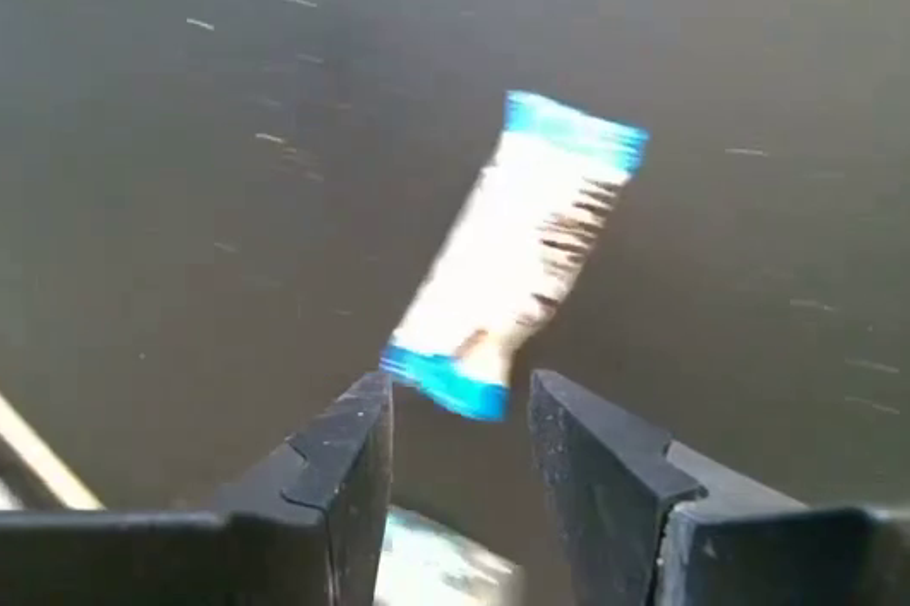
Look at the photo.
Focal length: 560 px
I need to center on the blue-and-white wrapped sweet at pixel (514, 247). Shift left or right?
To center on the blue-and-white wrapped sweet at pixel (514, 247), the arm must translate right.
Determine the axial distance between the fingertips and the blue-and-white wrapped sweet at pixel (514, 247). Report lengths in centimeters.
The approach-axis offset between the TCP and the blue-and-white wrapped sweet at pixel (514, 247) is 6.2 centimeters.
